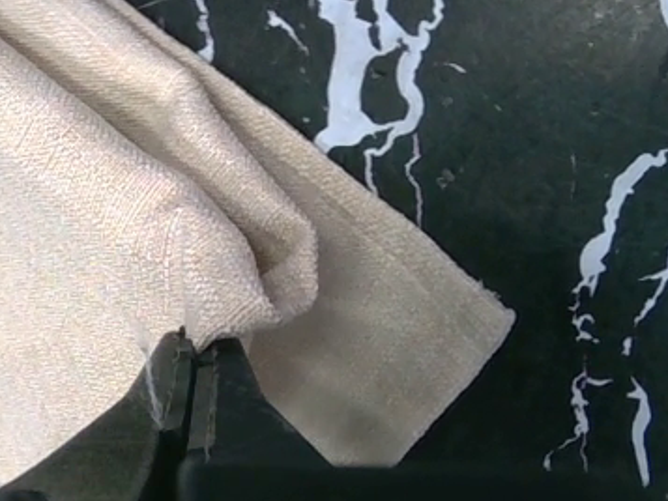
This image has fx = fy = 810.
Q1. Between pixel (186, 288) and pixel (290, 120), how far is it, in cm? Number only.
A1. 4

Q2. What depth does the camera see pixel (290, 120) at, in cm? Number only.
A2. 16

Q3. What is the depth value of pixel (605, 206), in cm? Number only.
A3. 14

